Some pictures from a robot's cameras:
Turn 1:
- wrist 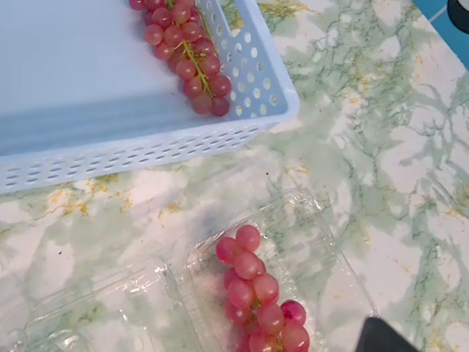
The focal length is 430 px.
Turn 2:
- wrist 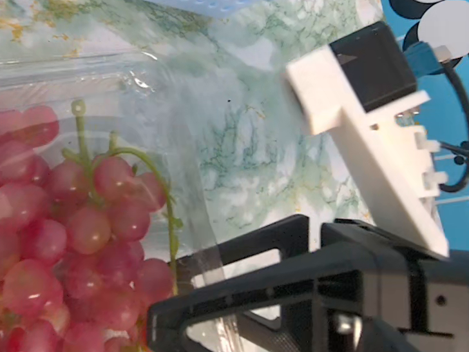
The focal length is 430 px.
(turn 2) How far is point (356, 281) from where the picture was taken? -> 6.2 inches.
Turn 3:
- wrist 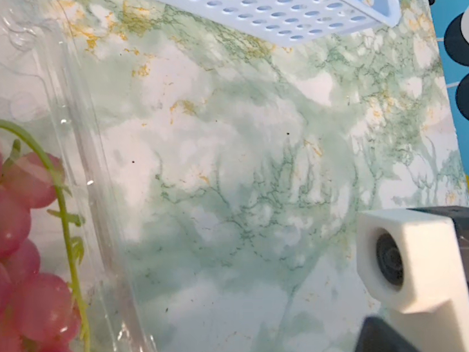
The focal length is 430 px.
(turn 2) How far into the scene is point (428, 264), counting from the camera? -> 6.7 inches.
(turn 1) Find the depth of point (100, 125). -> 14.2 inches.
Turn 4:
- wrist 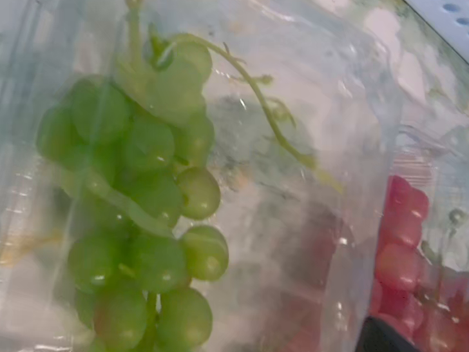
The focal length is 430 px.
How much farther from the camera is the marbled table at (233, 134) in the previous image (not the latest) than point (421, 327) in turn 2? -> 5.5 inches.
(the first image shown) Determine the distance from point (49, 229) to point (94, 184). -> 2.0 inches.
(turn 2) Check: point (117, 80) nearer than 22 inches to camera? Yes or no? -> Yes.
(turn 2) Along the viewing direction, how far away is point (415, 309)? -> 6.3 inches.
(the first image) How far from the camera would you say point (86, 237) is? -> 12.8 inches.
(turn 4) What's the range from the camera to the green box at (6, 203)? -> 6.0 inches.
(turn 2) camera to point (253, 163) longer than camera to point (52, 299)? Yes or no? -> Yes.
